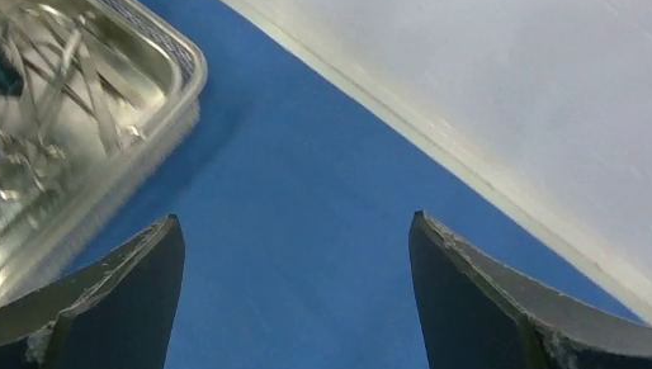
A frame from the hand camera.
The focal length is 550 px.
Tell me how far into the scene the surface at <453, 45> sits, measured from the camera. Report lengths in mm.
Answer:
377 mm
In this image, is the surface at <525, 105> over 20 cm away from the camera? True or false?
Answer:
true
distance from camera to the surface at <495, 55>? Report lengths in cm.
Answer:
36.2 cm
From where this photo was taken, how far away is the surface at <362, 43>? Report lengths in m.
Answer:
0.429 m
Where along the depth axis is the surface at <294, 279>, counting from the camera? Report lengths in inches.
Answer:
15.0 in
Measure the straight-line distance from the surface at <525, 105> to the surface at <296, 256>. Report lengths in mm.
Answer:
189 mm
